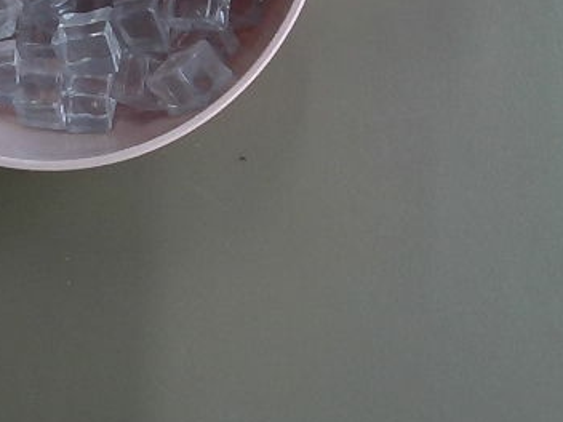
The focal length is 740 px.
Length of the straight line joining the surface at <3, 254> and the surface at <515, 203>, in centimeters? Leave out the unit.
24.6
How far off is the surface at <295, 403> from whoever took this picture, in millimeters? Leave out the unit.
363
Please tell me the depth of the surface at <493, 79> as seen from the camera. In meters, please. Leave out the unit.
0.358
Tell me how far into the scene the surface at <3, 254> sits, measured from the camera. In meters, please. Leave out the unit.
0.351
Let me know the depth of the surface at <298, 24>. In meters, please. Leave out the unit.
0.352
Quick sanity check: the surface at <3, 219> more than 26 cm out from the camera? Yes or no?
yes
